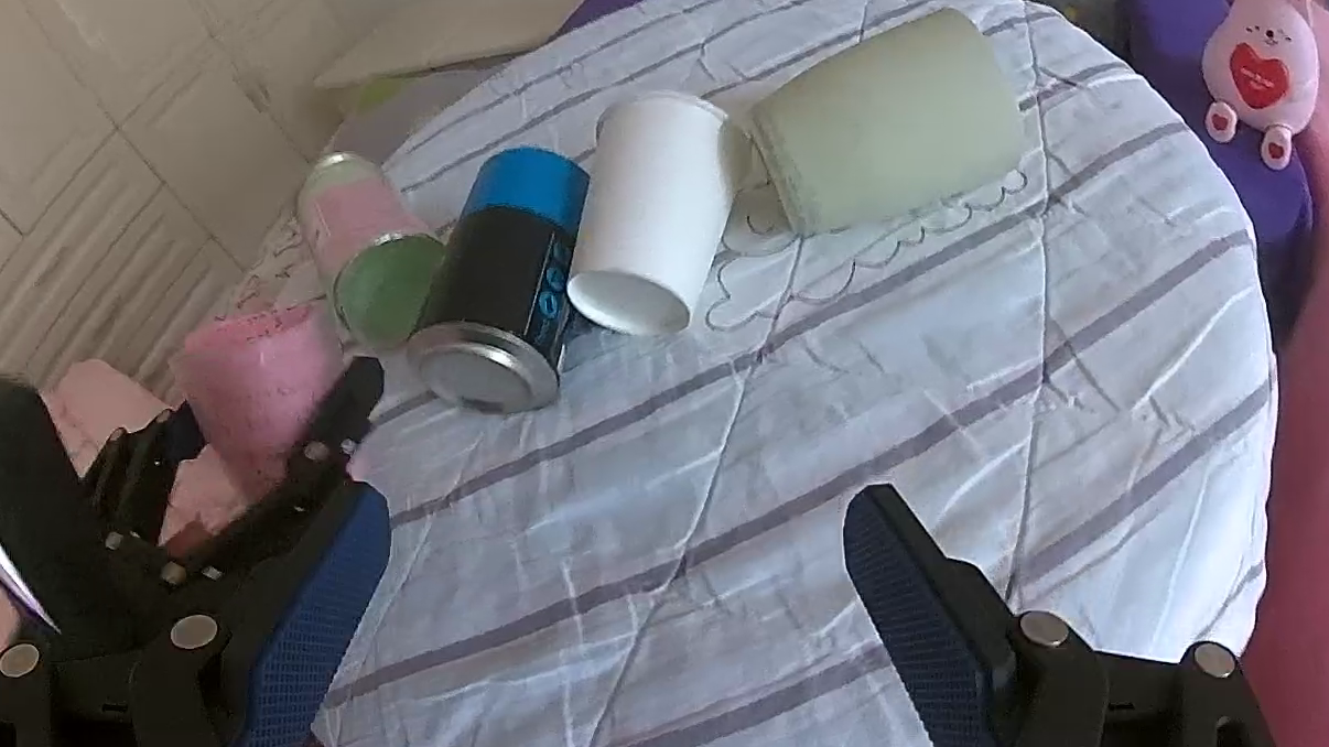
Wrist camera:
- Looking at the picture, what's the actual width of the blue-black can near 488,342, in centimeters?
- 5.3 cm
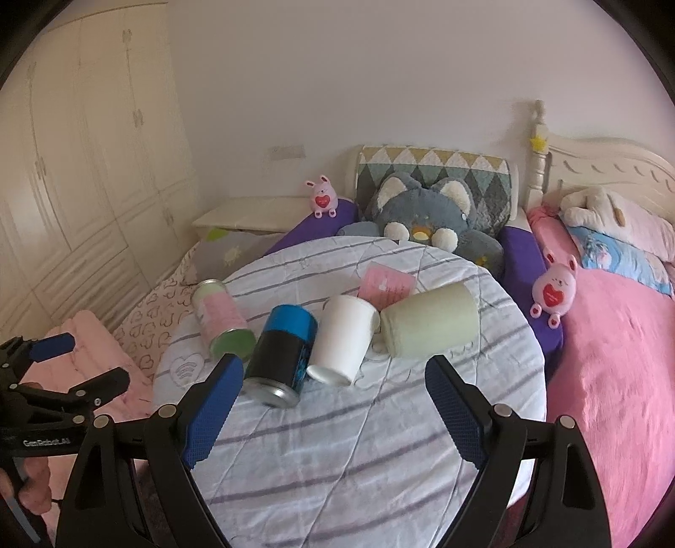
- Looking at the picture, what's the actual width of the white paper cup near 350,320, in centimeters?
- 5.9 cm
